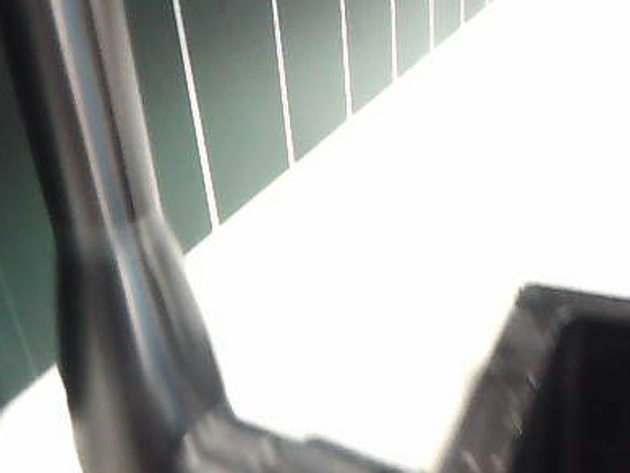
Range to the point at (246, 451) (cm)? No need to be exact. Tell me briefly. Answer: The range from the camera to the point at (246, 451) is 17 cm.
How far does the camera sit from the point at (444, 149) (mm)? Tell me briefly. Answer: The range from the camera to the point at (444, 149) is 566 mm.
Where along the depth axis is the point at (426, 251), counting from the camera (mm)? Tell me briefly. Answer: Seen from the camera, the point at (426, 251) lies at a depth of 431 mm.
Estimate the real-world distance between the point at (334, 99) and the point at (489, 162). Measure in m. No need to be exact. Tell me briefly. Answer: A string stretched from the point at (334, 99) to the point at (489, 162) would measure 0.15 m.
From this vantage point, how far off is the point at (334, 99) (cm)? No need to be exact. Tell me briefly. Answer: Measured from the camera, the point at (334, 99) is 44 cm away.
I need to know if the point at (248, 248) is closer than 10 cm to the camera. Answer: No
